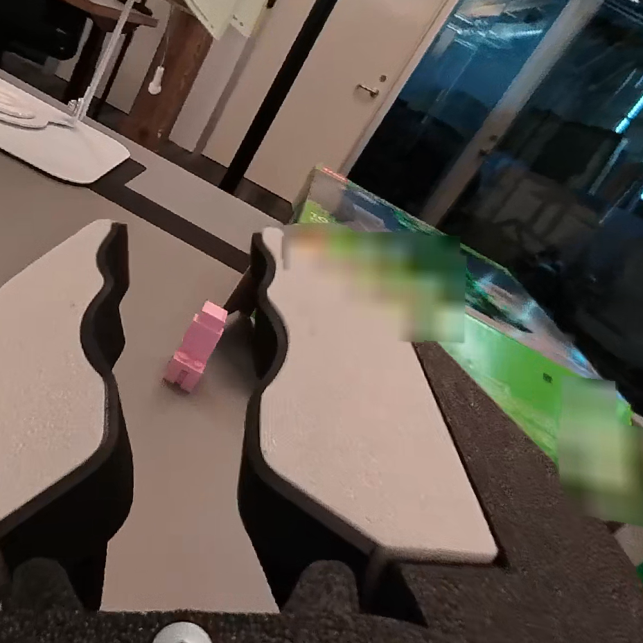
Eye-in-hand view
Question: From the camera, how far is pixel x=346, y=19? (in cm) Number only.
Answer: 346.0

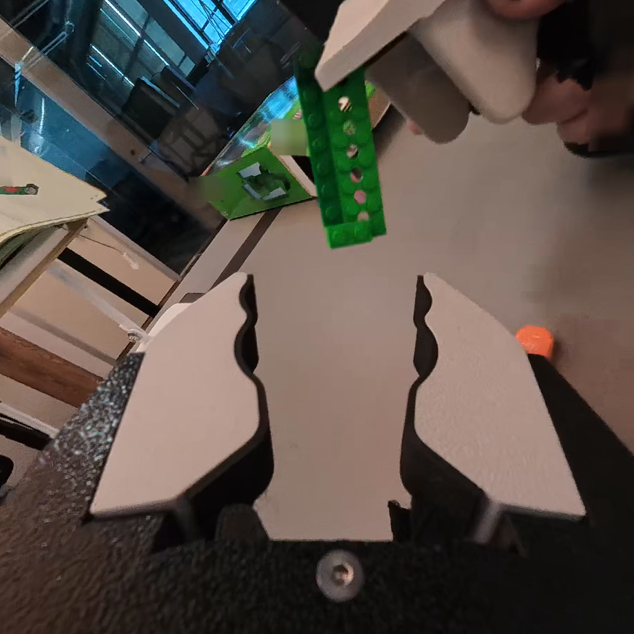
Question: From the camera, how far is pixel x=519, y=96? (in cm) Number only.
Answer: 12.1

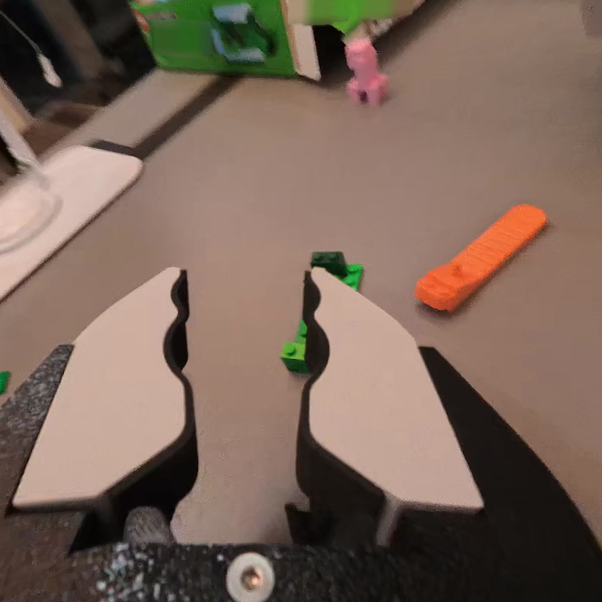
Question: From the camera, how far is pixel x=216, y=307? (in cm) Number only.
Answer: 22.5

